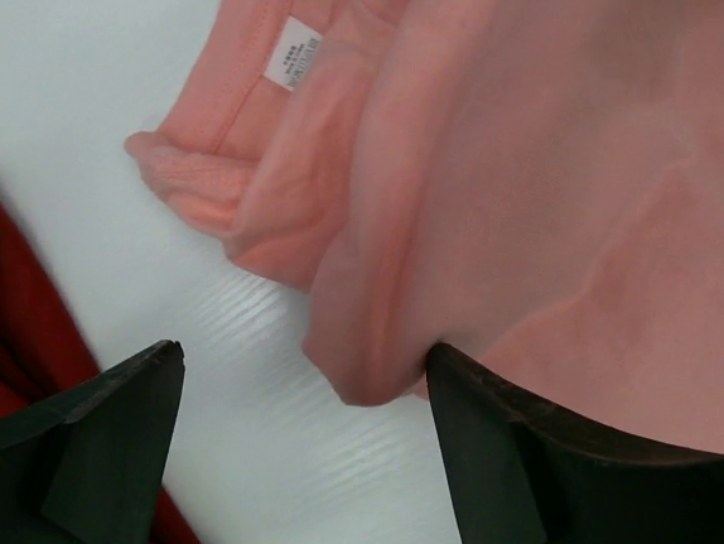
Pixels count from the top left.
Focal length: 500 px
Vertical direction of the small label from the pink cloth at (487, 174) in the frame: up
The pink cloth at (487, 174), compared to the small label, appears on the right side in the image.
